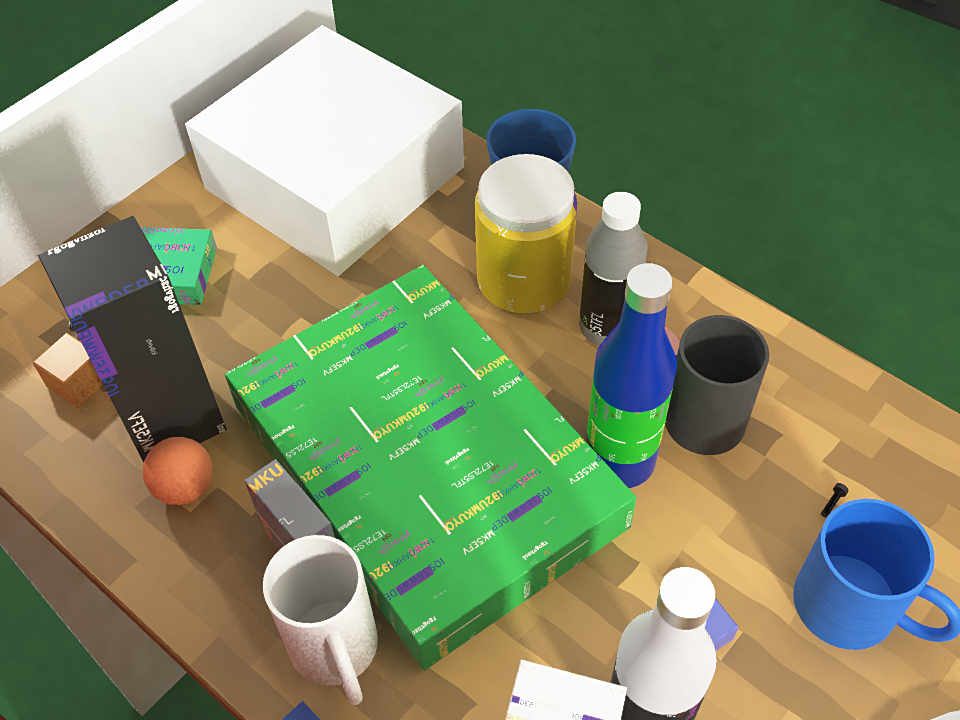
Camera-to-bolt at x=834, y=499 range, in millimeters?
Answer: 895 mm
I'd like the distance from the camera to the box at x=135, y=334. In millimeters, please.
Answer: 810 mm
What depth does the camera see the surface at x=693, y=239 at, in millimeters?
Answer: 2298 mm
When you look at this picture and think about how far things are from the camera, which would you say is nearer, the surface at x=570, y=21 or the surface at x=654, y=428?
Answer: The surface at x=654, y=428
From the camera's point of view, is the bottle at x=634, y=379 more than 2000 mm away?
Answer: No
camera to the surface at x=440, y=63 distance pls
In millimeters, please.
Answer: 2635 mm
